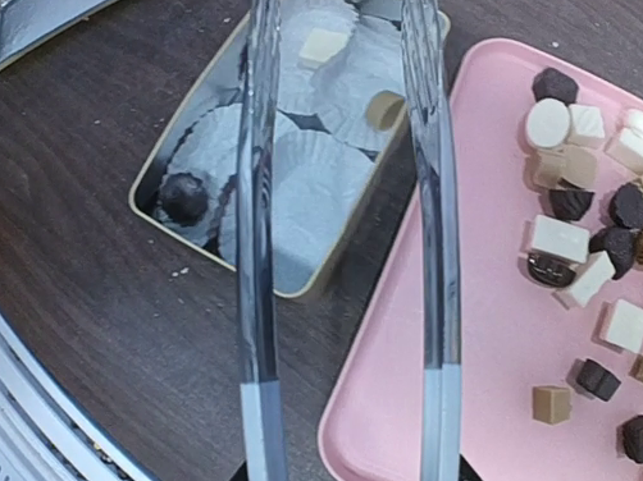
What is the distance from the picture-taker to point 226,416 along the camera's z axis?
0.802ft

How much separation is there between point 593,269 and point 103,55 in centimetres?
39.2

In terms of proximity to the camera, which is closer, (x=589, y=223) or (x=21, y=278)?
(x=589, y=223)

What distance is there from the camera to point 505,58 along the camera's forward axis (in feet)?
0.88

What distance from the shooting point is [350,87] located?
10.71 inches

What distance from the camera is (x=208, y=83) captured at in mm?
242

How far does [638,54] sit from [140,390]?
446 millimetres

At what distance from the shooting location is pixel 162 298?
0.26 meters

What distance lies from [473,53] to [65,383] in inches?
14.21

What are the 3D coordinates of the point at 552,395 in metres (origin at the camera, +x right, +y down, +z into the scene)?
(0.125, 0.085, 0.203)

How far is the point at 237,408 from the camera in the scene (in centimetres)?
24.5

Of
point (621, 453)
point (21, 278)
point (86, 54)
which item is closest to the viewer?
point (621, 453)

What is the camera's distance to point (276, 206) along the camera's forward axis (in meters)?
0.26

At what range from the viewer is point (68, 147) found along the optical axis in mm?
295

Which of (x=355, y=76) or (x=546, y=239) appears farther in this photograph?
(x=355, y=76)

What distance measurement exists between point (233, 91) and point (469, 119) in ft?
0.51

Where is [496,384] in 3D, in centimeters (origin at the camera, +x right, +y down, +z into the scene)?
(10.1, 8.4, 22.9)

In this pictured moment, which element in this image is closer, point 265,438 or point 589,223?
point 265,438

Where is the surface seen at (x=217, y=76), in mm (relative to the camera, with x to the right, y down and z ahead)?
(-64, -99, 247)

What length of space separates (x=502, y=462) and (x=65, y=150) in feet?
1.23

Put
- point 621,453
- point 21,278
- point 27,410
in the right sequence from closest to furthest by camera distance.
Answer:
point 621,453 < point 27,410 < point 21,278

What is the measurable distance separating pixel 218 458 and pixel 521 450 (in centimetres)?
18.4

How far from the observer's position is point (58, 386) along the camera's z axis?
259 millimetres
